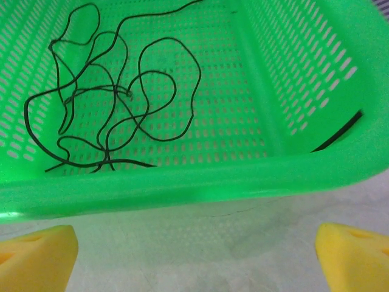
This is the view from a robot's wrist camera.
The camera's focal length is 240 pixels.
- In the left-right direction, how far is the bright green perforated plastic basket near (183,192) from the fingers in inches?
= left: 0.2
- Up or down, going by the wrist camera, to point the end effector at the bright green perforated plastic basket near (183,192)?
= up
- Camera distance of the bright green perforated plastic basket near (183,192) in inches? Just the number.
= 3.4
